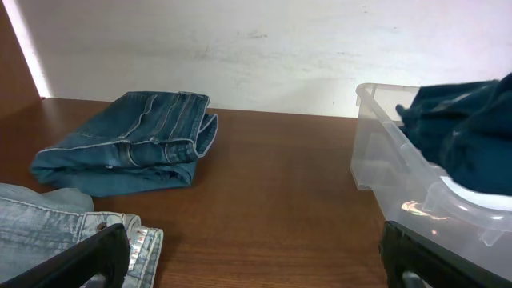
<question>Which way should the end effector shift to line up with the dark garment at 458,117, left or right?</question>
<answer>Relative to my fingers, the dark garment at 458,117 is on my right.</answer>
<question>What's the horizontal offset of the blue garment at 132,152 from the tool tip in this view?</question>
<answer>Relative to the jaws, the side-to-side position of the blue garment at 132,152 is 16.6 centimeters to the left.</answer>
<question>How far should you strafe to line up with the container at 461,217?</question>
<answer>For the fingers to line up with the container, the hand should shift 13.3 centimeters to the right.</answer>
<question>what's the forward distance to the container from the fingertips along the approach axis</question>
<answer>The along-axis distance from the fingertips to the container works out to 5.9 centimeters.</answer>
<question>Teleop check — nudging the hand 10 centimeters forward, would it still be short of the dark garment at 458,117? (Y/N)</question>
<answer>Y</answer>
